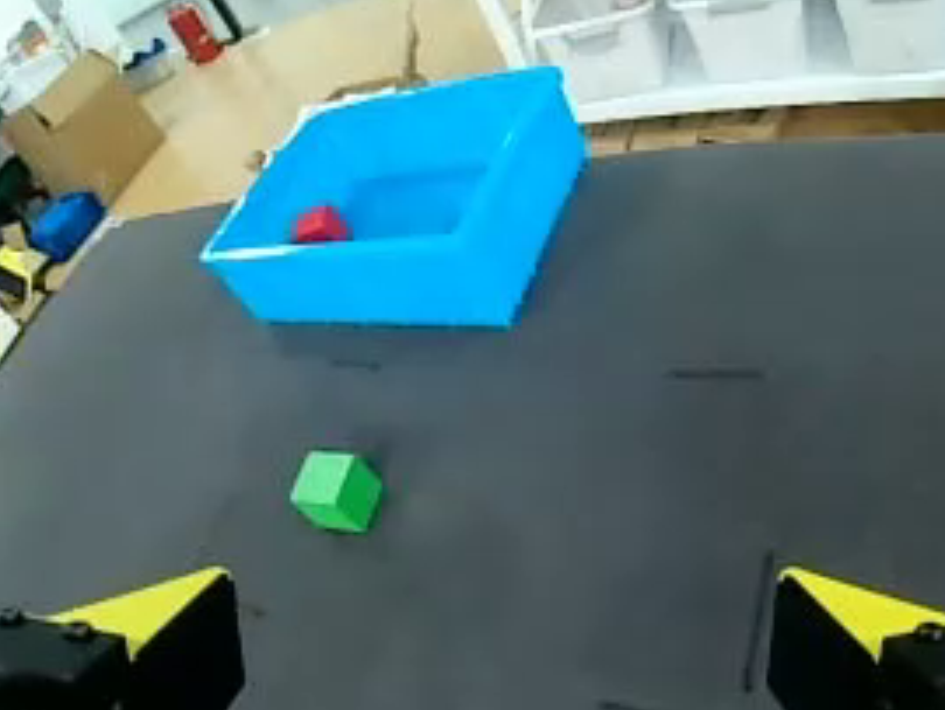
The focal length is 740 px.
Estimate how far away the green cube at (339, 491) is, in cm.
37.0
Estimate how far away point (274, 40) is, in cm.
353.3
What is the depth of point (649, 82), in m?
1.585
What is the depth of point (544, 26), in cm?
157.6
